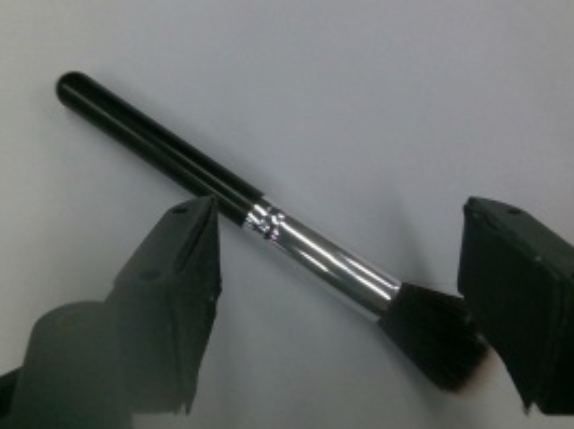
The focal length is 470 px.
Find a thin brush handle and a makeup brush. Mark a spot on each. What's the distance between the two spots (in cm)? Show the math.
Thin brush handle: at (367, 287), depth ~ 12.9 cm
Makeup brush: at (419, 315), depth ~ 12.5 cm
Offset across the image ~ 1.5 cm
Depth offset = 12.9 - 12.5 = 0.4 cm
Straight-line distance = sqrt(offset across the image**2 + depth offset**2) = sqrt(1.5**2 + 0.4**2) = 1.6 cm
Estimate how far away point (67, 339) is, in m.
0.060
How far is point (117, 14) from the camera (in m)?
0.155
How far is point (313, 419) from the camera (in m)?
0.135
